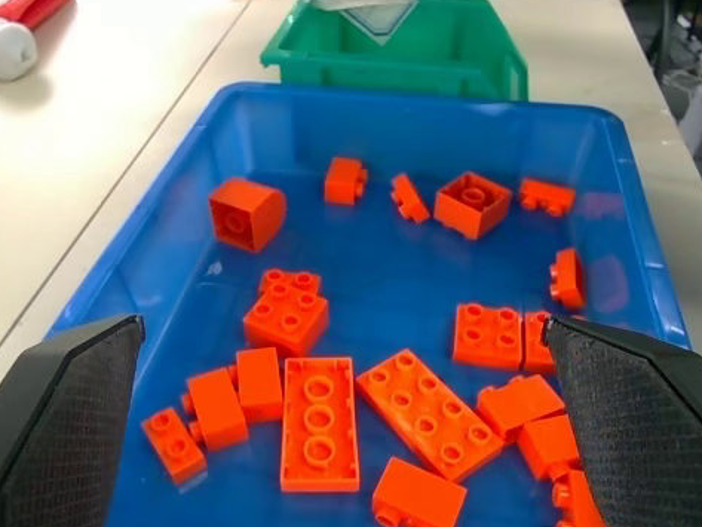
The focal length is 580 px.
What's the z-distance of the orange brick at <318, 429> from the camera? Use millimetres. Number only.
232

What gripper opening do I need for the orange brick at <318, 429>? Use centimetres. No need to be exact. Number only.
3

